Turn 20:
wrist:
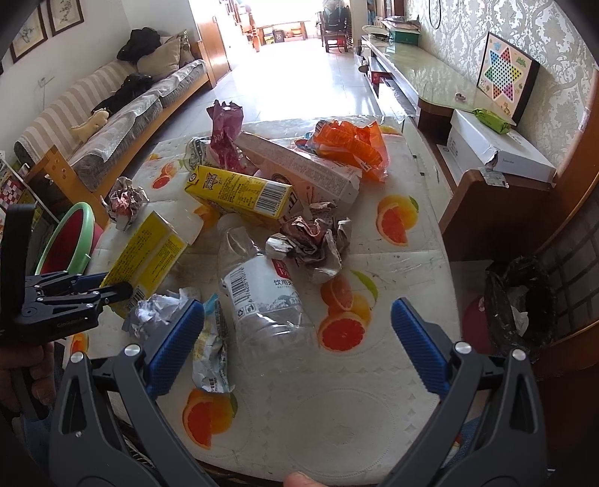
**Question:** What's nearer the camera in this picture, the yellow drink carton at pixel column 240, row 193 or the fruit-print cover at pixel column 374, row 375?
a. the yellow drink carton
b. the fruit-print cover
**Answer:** b.

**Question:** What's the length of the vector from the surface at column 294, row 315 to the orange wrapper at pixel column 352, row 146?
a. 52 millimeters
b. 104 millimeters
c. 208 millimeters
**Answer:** c.

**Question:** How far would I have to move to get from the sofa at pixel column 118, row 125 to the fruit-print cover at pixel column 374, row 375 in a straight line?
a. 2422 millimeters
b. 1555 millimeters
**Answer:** b.

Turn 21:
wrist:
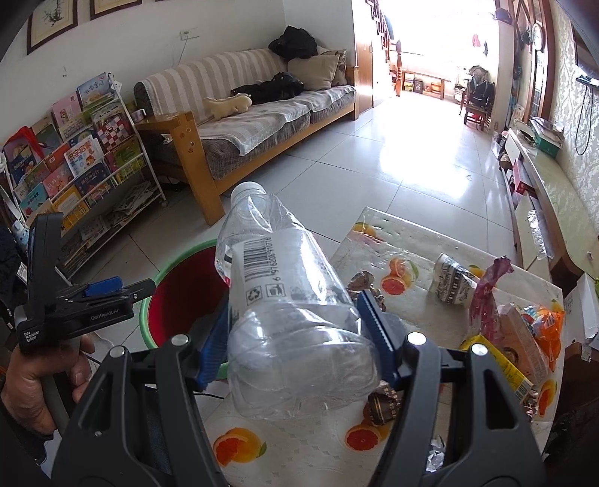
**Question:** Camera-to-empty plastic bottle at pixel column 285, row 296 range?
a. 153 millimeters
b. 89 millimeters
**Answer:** b.

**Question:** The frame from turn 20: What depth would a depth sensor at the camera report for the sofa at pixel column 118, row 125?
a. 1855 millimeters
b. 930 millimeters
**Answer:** b.

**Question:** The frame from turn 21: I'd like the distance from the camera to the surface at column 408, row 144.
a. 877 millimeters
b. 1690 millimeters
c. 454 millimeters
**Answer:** b.

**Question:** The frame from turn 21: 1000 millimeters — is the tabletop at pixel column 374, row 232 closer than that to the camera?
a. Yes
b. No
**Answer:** a.

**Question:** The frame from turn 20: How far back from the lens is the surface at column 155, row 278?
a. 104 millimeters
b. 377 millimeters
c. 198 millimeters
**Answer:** c.

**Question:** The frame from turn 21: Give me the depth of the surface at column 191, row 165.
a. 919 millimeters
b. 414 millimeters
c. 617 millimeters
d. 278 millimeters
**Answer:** a.

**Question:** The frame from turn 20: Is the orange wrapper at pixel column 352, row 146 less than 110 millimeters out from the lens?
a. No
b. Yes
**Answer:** a.

